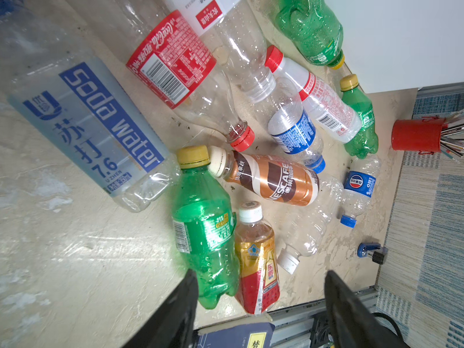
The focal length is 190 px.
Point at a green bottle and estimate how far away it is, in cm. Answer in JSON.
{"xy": [205, 220], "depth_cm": 18.3}
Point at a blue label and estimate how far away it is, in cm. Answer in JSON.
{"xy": [359, 183], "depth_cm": 41.8}
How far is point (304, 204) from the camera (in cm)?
28.2
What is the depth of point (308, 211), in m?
0.317
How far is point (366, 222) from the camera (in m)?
0.563
